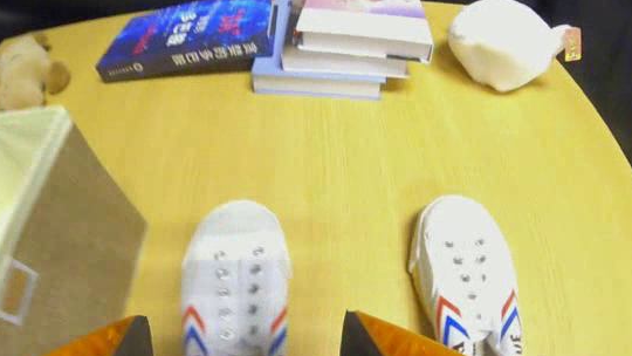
If I'm looking through this camera, how far away is the wooden table seen at (x=355, y=169), in cm? Roughly is fine. Number only.
Answer: 40
Report the depth value at the blue book seen at (x=187, y=36). Report lengths in cm. Roughly is fine. Number only.
Answer: 47
Estimate how far from the lens the white pouch seen at (x=506, y=42) is. Report lengths in cm. Roughly is fine. Number only.
Answer: 43
What's the z-distance of the small plush toy seen at (x=21, y=72) from the camera, in cm? Roughly is fine. Number only.
Answer: 45
Please verify whether the lens is less than 20 centimeters from the spot at (x=74, y=89). (Y/N)
Answer: N
